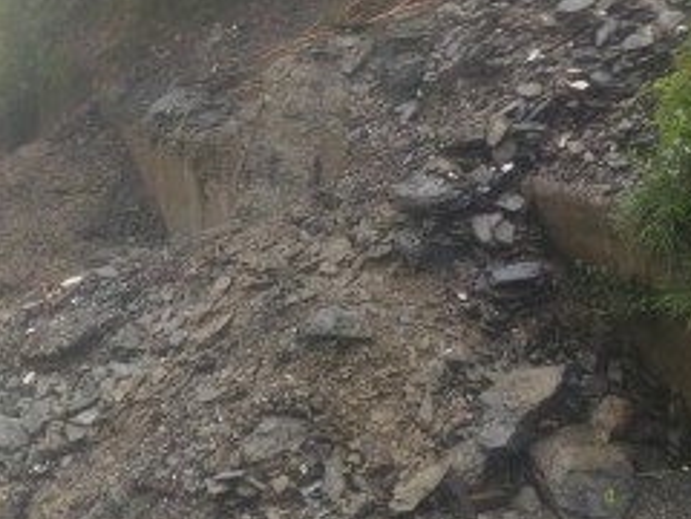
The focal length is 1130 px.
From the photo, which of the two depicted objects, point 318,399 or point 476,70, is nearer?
point 318,399

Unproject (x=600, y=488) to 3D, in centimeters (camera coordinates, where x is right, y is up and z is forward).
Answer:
(80, -73, 388)

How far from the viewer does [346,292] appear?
176 inches

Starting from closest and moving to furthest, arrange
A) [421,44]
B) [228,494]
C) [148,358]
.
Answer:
[228,494]
[148,358]
[421,44]

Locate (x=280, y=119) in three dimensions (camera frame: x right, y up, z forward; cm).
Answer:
(-33, 71, 577)

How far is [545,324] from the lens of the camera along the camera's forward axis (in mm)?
4300

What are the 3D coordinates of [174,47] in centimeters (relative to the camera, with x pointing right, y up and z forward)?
(-105, 130, 683)

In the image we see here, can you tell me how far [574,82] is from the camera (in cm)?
471

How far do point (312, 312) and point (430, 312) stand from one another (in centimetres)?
45

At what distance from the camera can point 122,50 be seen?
7144mm

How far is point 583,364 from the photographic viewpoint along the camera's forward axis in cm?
422

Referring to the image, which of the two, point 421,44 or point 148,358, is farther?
point 421,44

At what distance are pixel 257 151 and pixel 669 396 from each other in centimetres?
248

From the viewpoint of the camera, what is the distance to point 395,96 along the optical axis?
17.7ft

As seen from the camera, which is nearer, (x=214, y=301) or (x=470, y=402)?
(x=470, y=402)

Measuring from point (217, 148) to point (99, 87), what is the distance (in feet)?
4.93

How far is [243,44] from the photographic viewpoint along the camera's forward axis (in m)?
6.39

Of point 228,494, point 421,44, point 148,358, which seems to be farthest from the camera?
point 421,44

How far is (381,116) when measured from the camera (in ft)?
17.7

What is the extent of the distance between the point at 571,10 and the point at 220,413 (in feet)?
7.74

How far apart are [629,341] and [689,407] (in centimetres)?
29

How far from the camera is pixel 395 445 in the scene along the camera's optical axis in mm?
3982

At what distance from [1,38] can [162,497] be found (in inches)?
205
